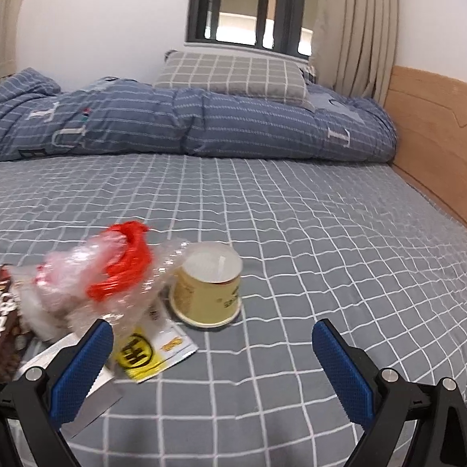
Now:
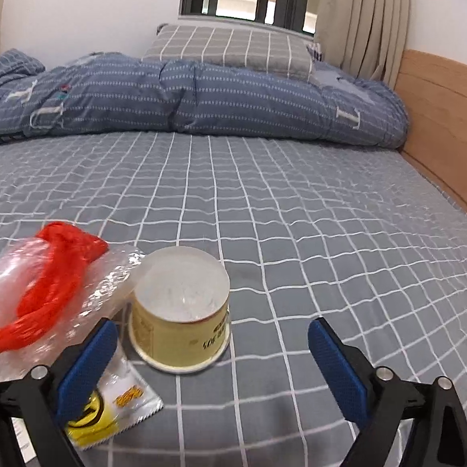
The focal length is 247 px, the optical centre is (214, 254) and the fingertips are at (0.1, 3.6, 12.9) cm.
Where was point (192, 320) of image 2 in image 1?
[219, 282]
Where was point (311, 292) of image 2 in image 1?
[300, 279]
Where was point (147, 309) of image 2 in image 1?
[192, 276]
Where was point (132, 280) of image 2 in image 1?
[182, 258]
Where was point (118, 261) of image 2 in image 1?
[173, 246]
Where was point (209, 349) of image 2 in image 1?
[228, 309]
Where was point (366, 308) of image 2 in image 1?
[344, 291]
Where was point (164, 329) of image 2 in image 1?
[202, 288]
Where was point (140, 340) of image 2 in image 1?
[181, 304]
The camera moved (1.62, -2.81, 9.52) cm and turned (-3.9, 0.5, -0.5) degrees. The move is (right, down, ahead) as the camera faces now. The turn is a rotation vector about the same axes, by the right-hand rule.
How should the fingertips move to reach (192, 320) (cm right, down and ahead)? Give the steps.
In image 1: (219, 282)
Lens distortion: small
Without the rotation = (219, 282) rotated by (3.9, -0.5, 0.5) degrees = (217, 265)
Shift in y = 265 − 320 = -55 px
Pixels from centre = 265 − 254 = 11 px
Depth = (focal length × move down − pixels from centre × move ahead) ÷ shift = (247 × (-2.81) − 11 × 9.52) ÷ (-55) = (-694.07 − 104.72) ÷ (-55) = -798.79 ÷ (-55) = 14.5 cm
Right of the camera ≈ -1.4 cm
Down from the camera ≈ 4.0 cm
From the fingertips = (right, down, depth) − fingertips = (-1.4, 4.0, 14.5) − (0.1, 3.6, 12.9) = (-1.5, 0.4, 1.6) cm
Between the fingers? maybe
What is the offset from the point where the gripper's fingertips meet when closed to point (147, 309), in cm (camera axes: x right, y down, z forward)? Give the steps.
In image 1: (192, 276)
Lens distortion: small
Without the rotation = (192, 276) rotated by (3.9, -0.5, 0.5) degrees = (190, 259)
Shift in y = 259 − 309 = -50 px
Pixels from centre = 259 − 254 = 5 px
Depth = (focal length × move down − pixels from centre × move ahead) ÷ shift = (247 × (-2.81) − 5 × 9.52) ÷ (-50) = (-694.07 − 47.6) ÷ (-50) = -741.67 ÷ (-50) = 14.8 cm
Right of the camera ≈ -4.2 cm
Down from the camera ≈ 3.5 cm
From the fingertips = (right, down, depth) − fingertips = (-4.2, 3.5, 14.8) − (0.1, 3.6, 12.9) = (-4.3, -0.1, 1.9) cm
Between the fingers? no
